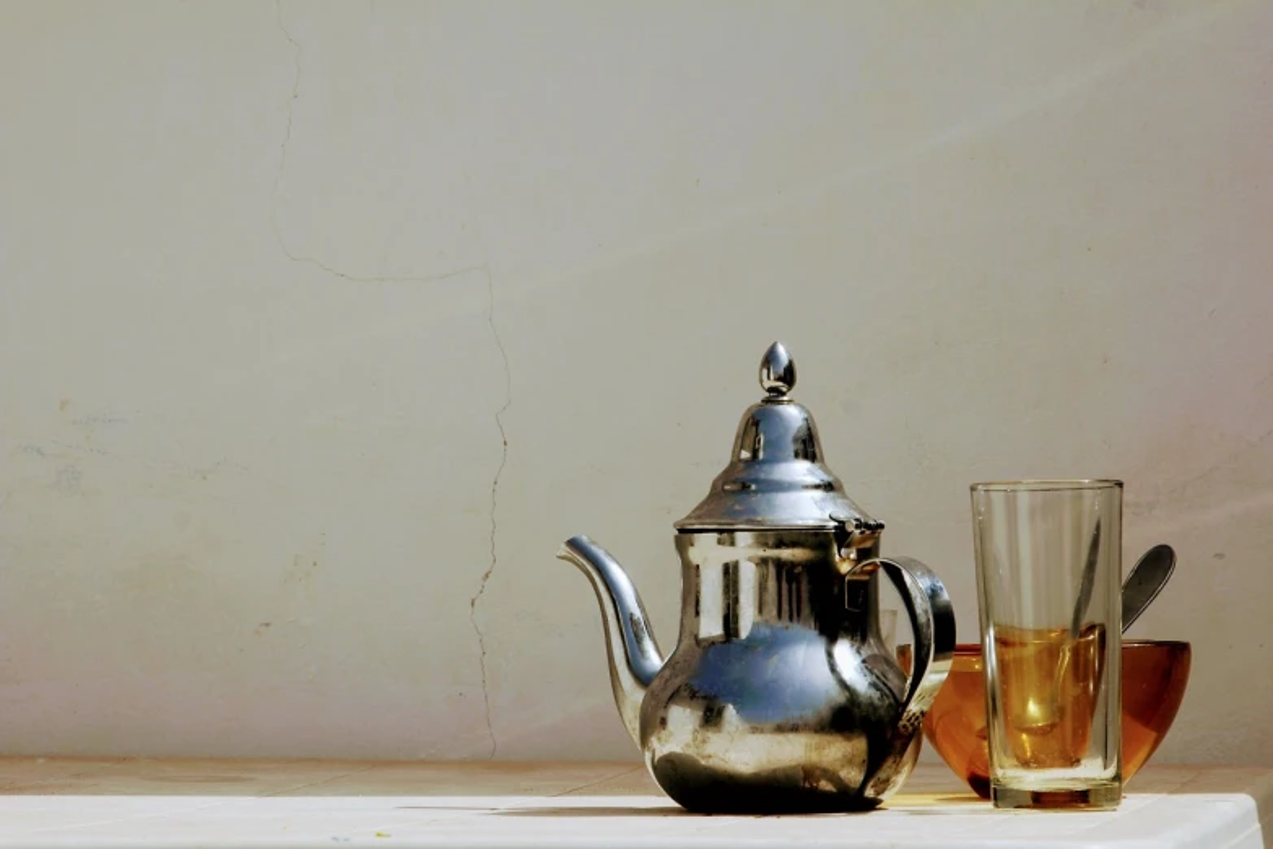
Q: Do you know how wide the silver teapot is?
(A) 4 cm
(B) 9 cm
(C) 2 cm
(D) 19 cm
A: D
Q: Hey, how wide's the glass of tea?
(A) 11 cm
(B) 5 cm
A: B
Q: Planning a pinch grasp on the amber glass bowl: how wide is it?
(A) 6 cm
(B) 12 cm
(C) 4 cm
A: B
